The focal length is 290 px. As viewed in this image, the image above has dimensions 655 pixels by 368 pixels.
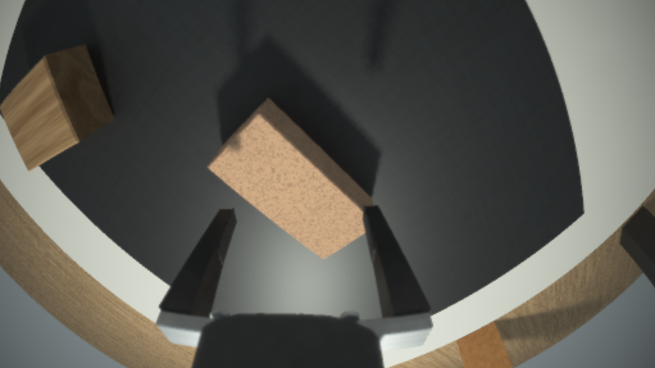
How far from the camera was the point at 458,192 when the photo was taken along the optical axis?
18.7 cm

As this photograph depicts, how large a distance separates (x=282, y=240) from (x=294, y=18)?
0.148 meters

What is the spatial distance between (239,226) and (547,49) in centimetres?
24.7

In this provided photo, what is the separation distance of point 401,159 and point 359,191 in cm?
3.3

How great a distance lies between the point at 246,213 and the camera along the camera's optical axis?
192 millimetres

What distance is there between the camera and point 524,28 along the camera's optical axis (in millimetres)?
126

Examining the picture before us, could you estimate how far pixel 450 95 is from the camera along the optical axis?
15.1 cm

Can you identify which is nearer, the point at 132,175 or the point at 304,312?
the point at 132,175

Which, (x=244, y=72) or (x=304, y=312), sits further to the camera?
(x=304, y=312)

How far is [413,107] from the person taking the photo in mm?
155

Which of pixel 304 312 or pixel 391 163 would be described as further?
pixel 304 312

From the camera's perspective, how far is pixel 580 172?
0.183 metres

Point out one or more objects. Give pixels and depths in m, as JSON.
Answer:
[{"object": "box", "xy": [292, 181], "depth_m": 0.147}, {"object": "block", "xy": [55, 105], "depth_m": 0.105}]

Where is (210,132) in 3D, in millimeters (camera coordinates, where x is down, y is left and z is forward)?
(-30, 70, 160)

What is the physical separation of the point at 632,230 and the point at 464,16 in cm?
281.4

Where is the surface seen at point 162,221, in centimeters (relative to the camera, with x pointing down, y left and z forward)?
(3.1, 12.9, 19.7)

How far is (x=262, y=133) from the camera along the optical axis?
0.133 meters

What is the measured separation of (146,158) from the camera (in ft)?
0.551
